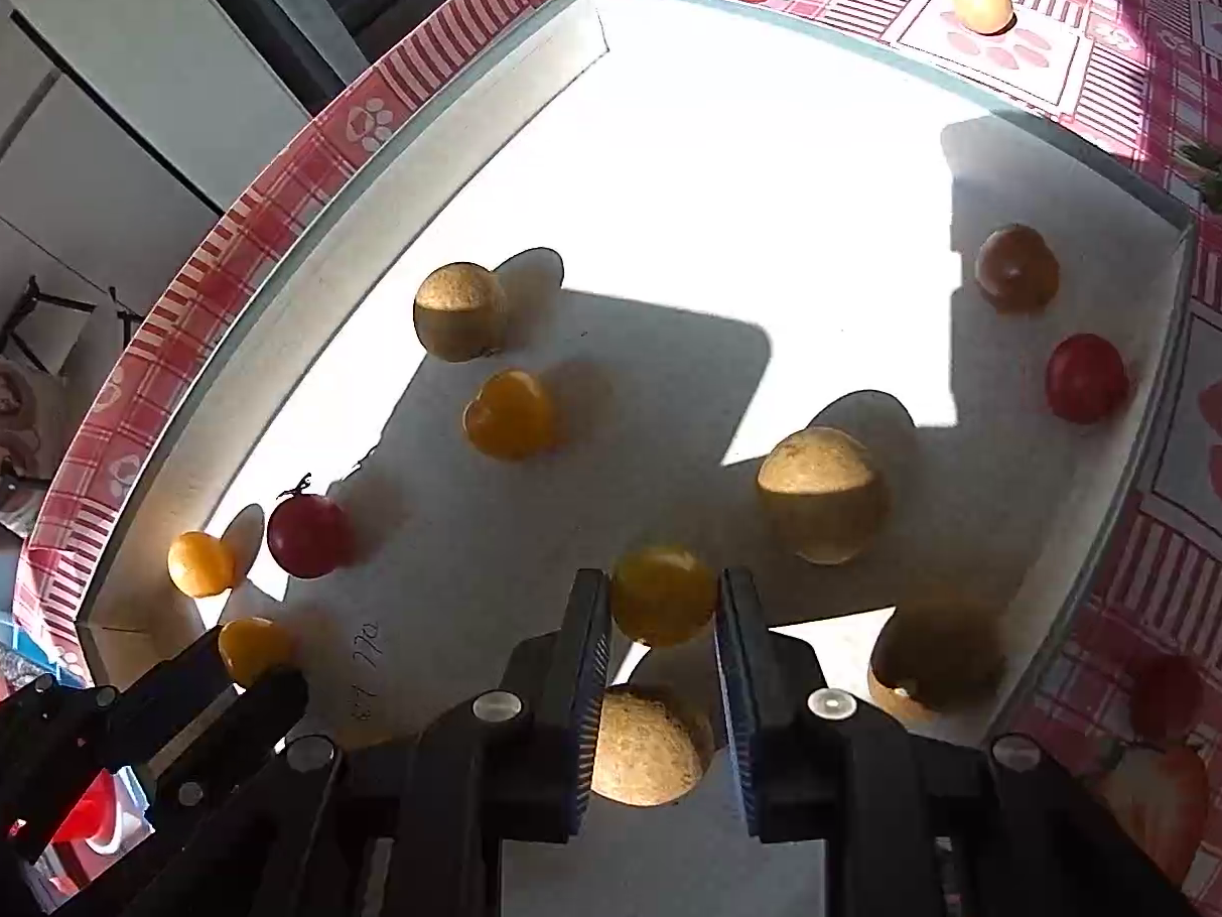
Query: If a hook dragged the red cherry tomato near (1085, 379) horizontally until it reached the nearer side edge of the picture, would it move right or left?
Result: Right
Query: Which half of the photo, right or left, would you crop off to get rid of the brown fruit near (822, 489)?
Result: Right
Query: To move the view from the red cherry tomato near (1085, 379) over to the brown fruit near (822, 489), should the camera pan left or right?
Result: Left
